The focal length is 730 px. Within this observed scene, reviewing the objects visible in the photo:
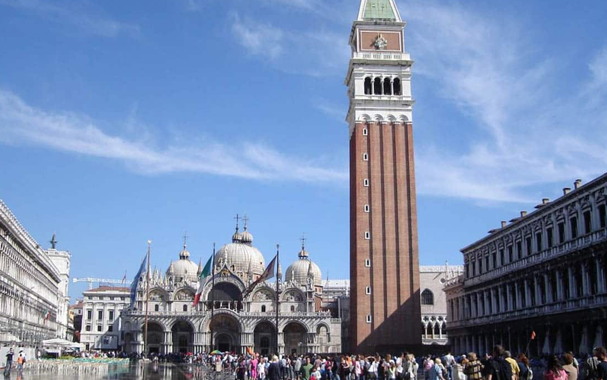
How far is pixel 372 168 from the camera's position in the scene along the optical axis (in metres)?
61.6

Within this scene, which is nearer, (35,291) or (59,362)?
(59,362)

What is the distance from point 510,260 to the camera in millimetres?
52009

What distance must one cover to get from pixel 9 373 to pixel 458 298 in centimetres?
4124

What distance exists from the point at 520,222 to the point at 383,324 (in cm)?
1489

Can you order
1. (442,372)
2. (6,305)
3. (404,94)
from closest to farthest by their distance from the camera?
(442,372) → (6,305) → (404,94)

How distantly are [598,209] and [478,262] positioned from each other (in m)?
21.4

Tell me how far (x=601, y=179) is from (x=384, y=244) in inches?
936

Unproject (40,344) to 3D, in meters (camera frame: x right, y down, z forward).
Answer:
(-23.72, 13.95, 65.33)

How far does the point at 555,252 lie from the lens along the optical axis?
44124mm

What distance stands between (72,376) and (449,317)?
4101 centimetres

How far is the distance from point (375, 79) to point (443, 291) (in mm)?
26657

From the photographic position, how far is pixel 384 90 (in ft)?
211

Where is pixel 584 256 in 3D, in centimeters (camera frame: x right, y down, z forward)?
(1537, 365, 4006)

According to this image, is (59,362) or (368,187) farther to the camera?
(368,187)

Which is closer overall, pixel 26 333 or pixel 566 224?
pixel 566 224

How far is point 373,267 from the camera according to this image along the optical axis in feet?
196

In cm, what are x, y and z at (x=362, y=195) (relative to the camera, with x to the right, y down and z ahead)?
(497, 44, 6103)

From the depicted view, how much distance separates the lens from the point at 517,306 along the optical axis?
164 ft

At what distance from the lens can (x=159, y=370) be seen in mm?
49514

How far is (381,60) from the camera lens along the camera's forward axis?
6397 centimetres

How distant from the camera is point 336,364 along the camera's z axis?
117 feet

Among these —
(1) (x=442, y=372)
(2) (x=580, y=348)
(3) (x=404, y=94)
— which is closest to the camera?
(1) (x=442, y=372)
